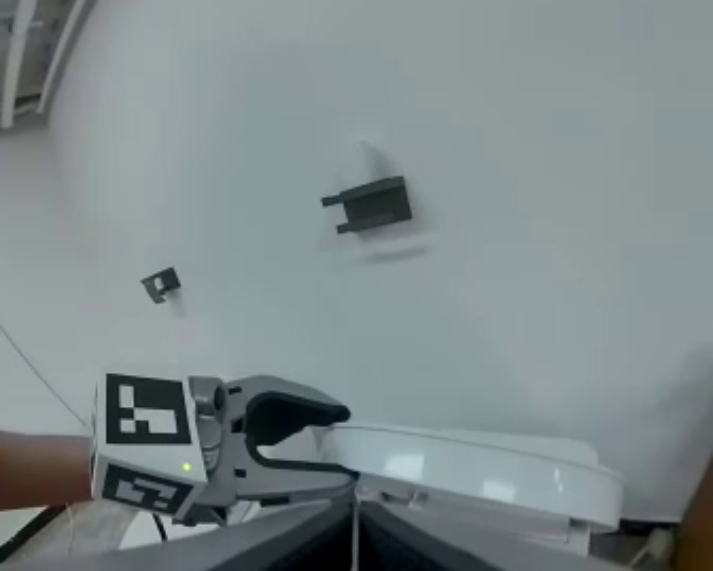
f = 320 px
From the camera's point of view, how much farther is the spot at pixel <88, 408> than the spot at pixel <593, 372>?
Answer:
112.6 cm
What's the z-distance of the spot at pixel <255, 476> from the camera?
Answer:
19.3 cm
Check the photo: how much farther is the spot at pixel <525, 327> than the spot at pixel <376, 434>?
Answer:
44.8 cm
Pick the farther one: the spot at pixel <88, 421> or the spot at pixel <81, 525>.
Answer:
the spot at pixel <88, 421>
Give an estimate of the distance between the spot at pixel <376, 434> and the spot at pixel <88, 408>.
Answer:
252.3 cm
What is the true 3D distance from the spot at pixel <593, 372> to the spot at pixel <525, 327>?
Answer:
19.1 cm
